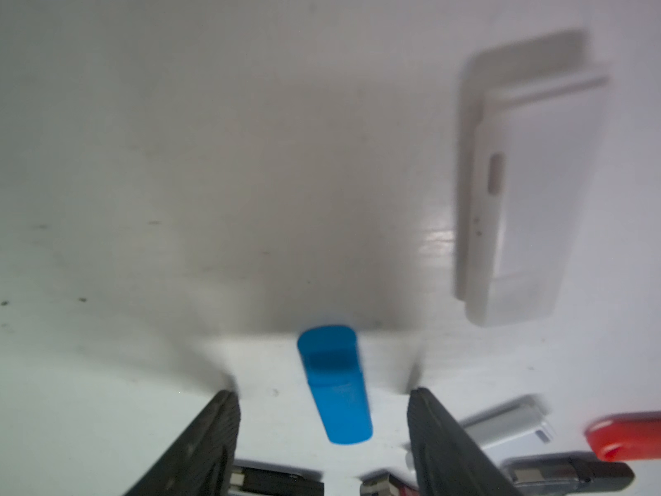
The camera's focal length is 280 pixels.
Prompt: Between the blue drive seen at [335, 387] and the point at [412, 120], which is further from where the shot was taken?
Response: The more distant is the blue drive seen at [335, 387].

